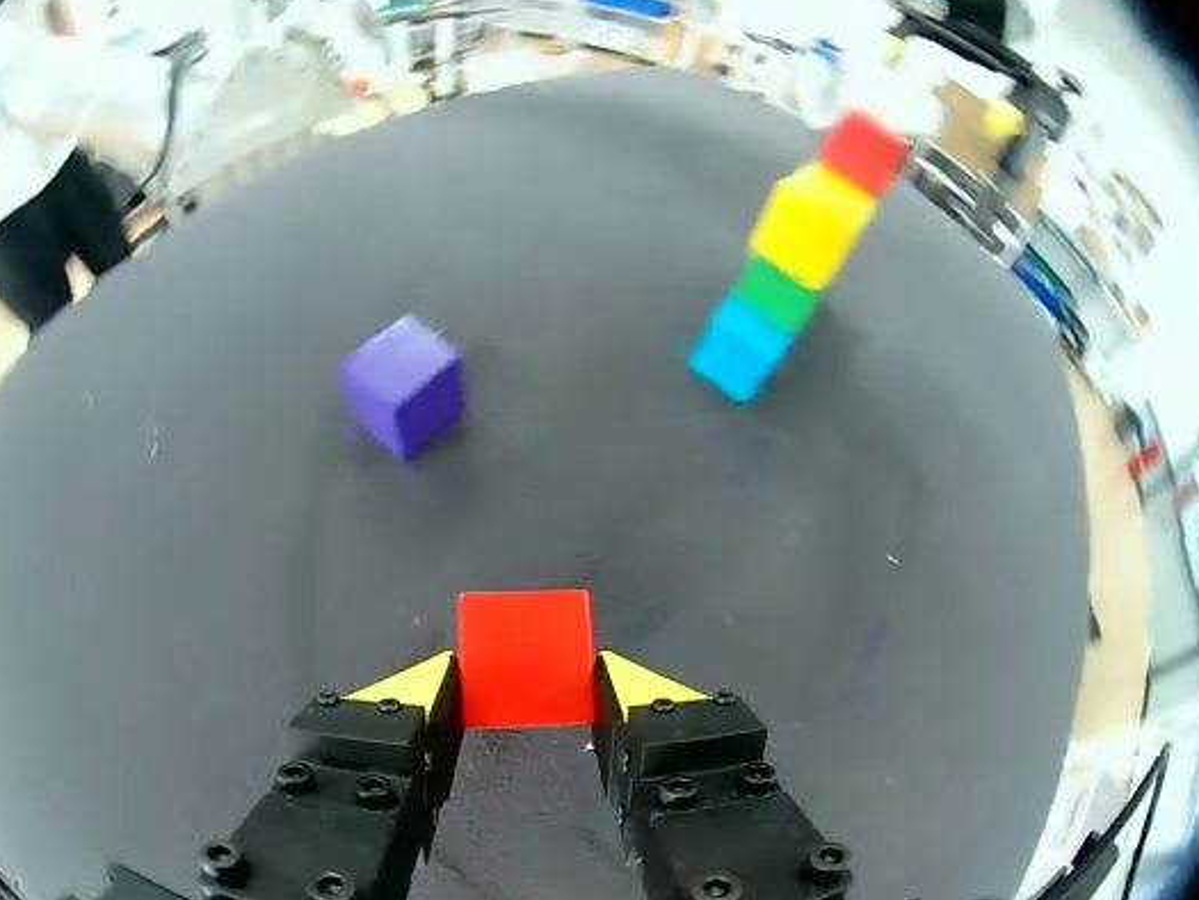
**Question:** Would moving the purple cube at (400,380) rightward in the camera view bring it horizontally closer to the yellow cube at (816,213)?
a) no
b) yes
**Answer:** b)

**Question:** If this picture were rotated 90 degrees counterclockwise, which of the blue cube at (741,350) or the yellow cube at (816,213) would be further left?
a) the yellow cube
b) the blue cube
**Answer:** a)

**Question:** Which is nearer the right edge of the frame, the yellow cube at (816,213) or the purple cube at (400,380)?
a) the yellow cube
b) the purple cube
**Answer:** a)

**Question:** Splitting the picture with one vertical line so the blue cube at (741,350) and the red cube at (526,643) land on different sides, which side gets the red cube at (526,643): right or left?
a) left
b) right
**Answer:** a)

**Question:** Would the red cube at (526,643) need a longer hook than the blue cube at (741,350) to pull it in to the camera?
a) no
b) yes
**Answer:** a)

**Question:** If the red cube at (526,643) were nudged slightly to the right in the image, would the gap between it and the blue cube at (741,350) in the photo shrink?
a) yes
b) no
**Answer:** a)

